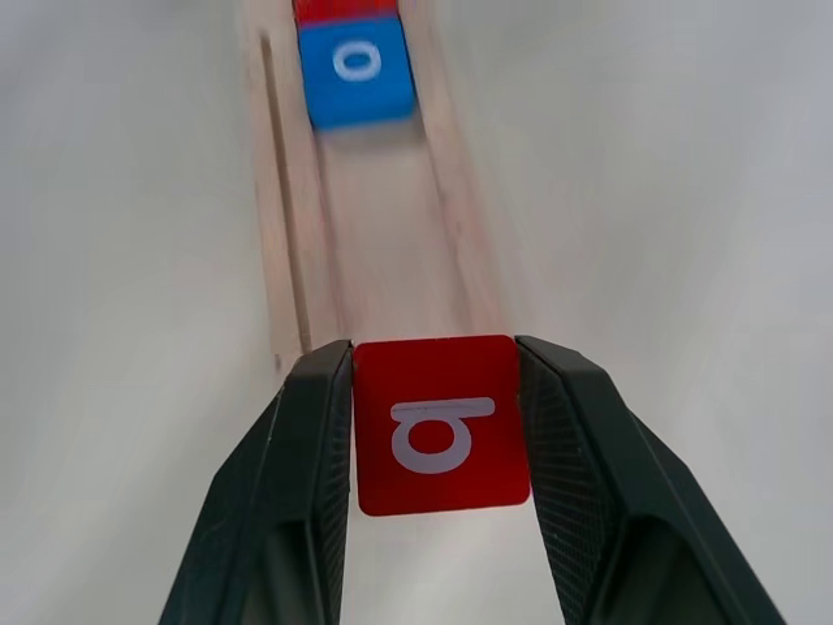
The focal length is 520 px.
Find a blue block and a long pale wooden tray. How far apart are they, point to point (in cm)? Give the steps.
Blue block: pixel (354, 61), depth ≈ 14.3 cm
Long pale wooden tray: pixel (378, 250), depth ≈ 14.7 cm
Difference in the image plane ≈ 5.3 cm
Depth difference = 14.7 − 14.3 = 0.4 cm
Total distance = √(difference in the image plane² + depth difference²) = √(5.3² + 0.4²) = 5.3 cm
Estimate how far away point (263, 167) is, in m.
0.14
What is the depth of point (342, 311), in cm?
14.2
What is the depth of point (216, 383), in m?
0.14
